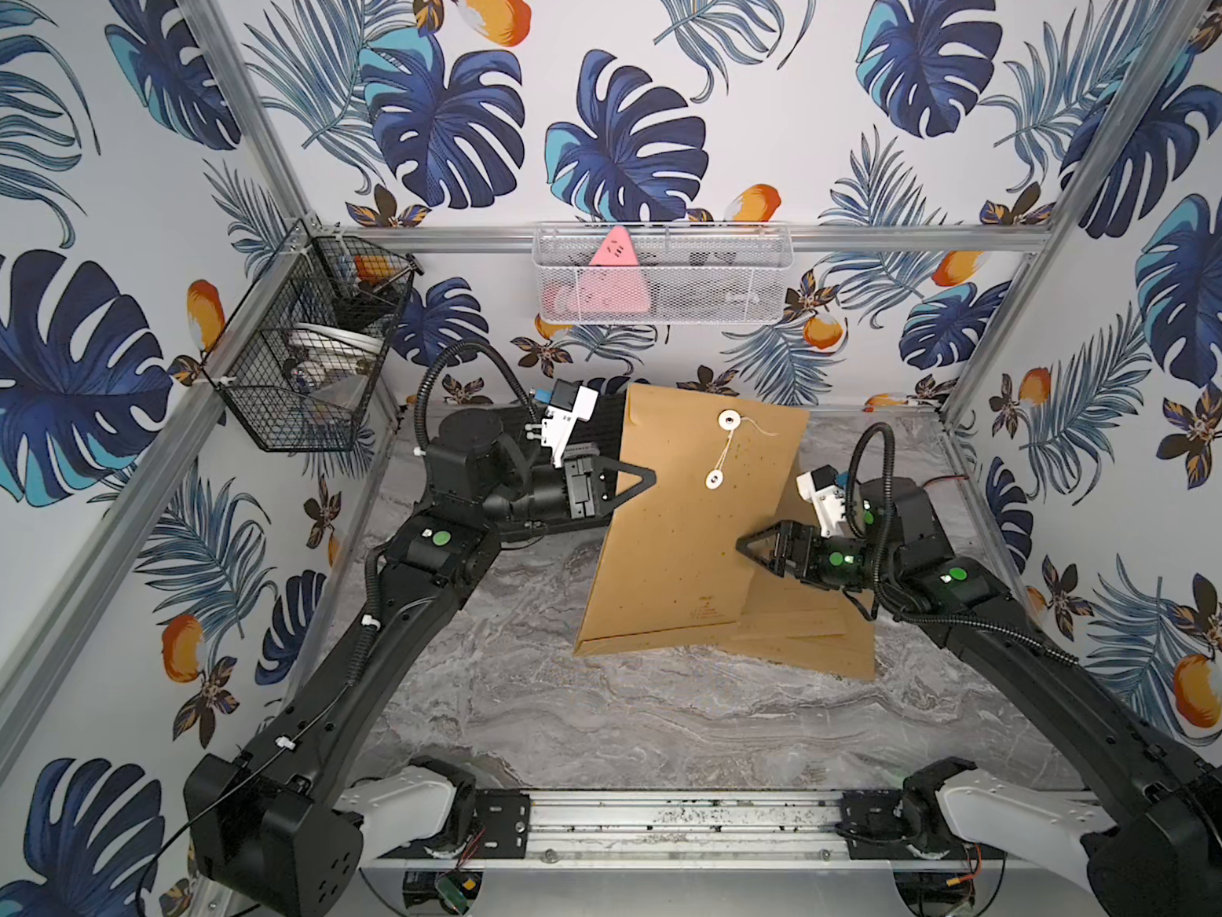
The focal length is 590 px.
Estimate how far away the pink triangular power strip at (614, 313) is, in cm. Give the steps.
Endpoints: (584, 313), (645, 313)
Actual size ~ 9.6 cm
Size in pixels = 645 - 584 = 61 px
Distance from the camera = focal length * actual size / size in pixels = 590 * 9.6 / 61 = 92.9 cm
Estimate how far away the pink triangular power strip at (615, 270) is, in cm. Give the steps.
Endpoints: (615, 227), (615, 313)
Actual size ~ 13.4 cm
Size in pixels = 313 - 227 = 86 px
Distance from the camera = focal length * actual size / size in pixels = 590 * 13.4 / 86 = 91.9 cm
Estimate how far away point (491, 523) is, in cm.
56.0
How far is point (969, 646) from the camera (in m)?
0.53
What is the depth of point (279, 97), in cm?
80.7
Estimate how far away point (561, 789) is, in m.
0.79
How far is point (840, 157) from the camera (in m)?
0.87
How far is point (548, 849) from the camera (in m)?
0.74
